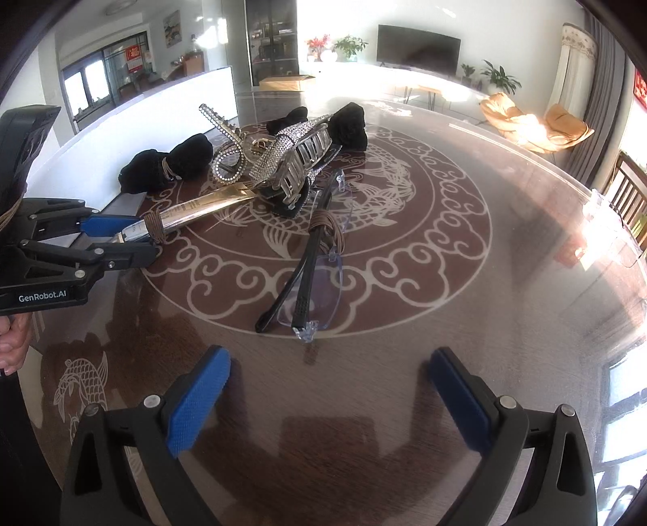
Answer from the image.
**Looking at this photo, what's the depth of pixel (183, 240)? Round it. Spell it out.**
seventeen centimetres

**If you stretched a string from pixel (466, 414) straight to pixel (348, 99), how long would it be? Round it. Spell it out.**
fifty-three centimetres

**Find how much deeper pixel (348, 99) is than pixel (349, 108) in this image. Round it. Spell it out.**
twenty-one centimetres

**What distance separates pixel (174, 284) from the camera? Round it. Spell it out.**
fourteen centimetres

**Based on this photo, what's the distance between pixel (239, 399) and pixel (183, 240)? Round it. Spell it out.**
thirteen centimetres

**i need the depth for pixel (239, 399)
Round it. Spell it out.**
ten centimetres

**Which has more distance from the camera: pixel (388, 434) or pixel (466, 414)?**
pixel (388, 434)

